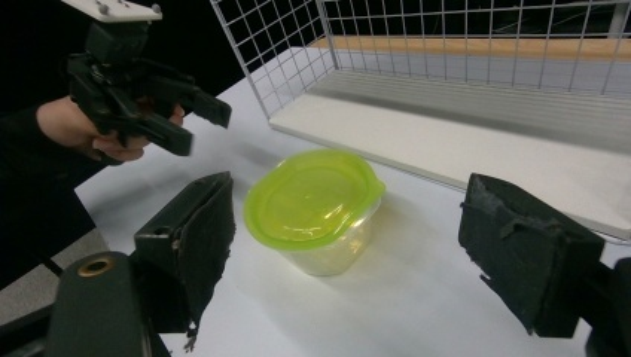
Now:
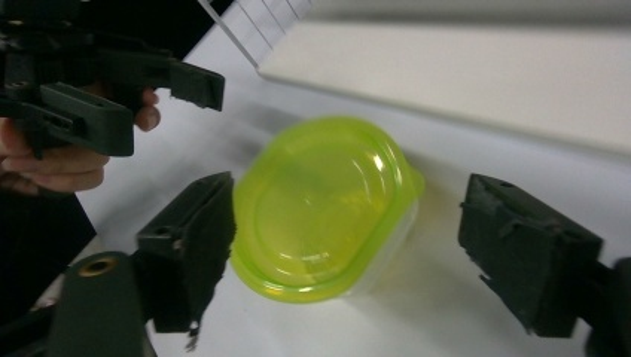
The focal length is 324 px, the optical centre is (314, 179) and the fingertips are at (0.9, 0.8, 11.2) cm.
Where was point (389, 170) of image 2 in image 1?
[365, 182]
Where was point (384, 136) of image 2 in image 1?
[366, 164]
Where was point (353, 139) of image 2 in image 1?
[344, 164]
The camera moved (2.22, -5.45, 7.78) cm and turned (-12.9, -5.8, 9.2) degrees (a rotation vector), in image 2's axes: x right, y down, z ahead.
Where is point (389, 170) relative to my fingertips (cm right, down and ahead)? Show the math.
Match in image 1: (365, 182)
Lens distortion: small
With the camera's turn undone = (365, 182) rotated by (12.9, 5.8, -9.2) degrees = (395, 96)
Disparity in y = 96 − 170 = -74 px
Pixels from centre = 96 − 179 = -83 px
Depth = (focal length × move down − pixels from centre × move ahead) ÷ disparity = (324 × (-5.45) − (-83) × 7.78) ÷ (-74) = (-1765.8 − (-645.74)) ÷ (-74) = -1120.06 ÷ (-74) = 15.1 cm
Right of the camera = (x − centre x) × depth ÷ focal length = (389 − 314) × 15.1 ÷ 324 = 3.5 cm
Down from the camera = (y − centre y) × depth ÷ focal length = (170 − 179) × 15.1 ÷ 324 = -0.4 cm
Offset = (right, down, depth) − fingertips = (3.5, -0.4, 15.1) − (0.9, 0.8, 11.2) = (2.6, -1.2, 3.9) cm
Would closing now pinch that exact spot? no
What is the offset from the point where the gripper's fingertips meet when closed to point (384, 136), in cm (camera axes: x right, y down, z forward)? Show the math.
Match in image 1: (366, 164)
Lens distortion: small
With the camera's turn undone = (366, 164) rotated by (12.9, 5.8, -9.2) degrees = (394, 76)
Disparity in y = 76 − 136 = -60 px
Pixels from centre = 76 − 179 = -103 px
Depth = (focal length × move down − pixels from centre × move ahead) ÷ disparity = (324 × (-5.45) − (-103) × 7.78) ÷ (-60) = (-1765.8 − (-801.34)) ÷ (-60) = -964.46 ÷ (-60) = 16.1 cm
Right of the camera = (x − centre x) × depth ÷ focal length = (384 − 314) × 16.1 ÷ 324 = 3.5 cm
Down from the camera = (y − centre y) × depth ÷ focal length = (136 − 179) × 16.1 ÷ 324 = -2.1 cm
Offset = (right, down, depth) − fingertips = (3.5, -2.1, 16.1) − (0.9, 0.8, 11.2) = (2.6, -2.9, 4.9) cm
Would closing now pinch that exact spot? no
